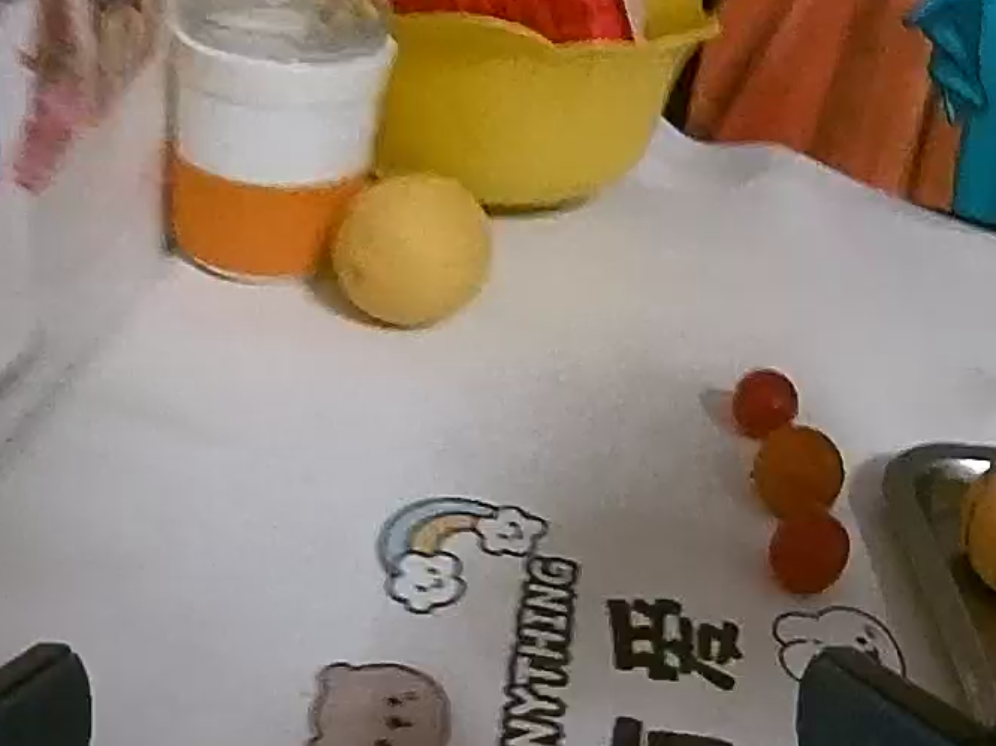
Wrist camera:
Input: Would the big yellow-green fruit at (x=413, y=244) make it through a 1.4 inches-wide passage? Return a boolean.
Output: False
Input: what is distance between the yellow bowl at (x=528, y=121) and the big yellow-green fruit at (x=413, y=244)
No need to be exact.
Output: 4 inches
